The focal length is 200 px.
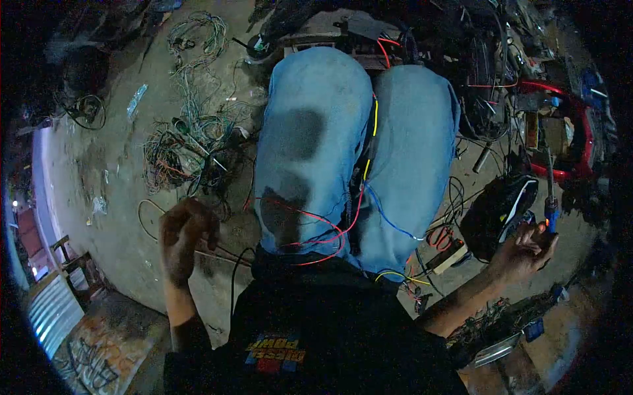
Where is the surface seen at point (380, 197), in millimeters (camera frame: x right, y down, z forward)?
(81, -1, 250)

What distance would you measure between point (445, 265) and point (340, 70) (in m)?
0.69

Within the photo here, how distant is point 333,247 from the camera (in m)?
0.35

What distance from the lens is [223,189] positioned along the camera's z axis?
63.5 centimetres

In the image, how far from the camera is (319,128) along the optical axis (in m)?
0.18

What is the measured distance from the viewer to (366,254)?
319mm

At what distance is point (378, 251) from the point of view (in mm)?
306

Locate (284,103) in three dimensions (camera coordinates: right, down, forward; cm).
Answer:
(-3.2, -9.3, 18.2)

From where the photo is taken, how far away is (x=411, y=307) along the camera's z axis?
0.69 metres

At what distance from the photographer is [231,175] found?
61.4 cm

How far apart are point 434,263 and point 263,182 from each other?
27.05 inches

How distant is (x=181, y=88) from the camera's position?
53.6 centimetres

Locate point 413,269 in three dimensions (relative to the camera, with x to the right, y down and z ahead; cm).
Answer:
(35.8, 26.4, 65.7)

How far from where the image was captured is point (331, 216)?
1.030 ft
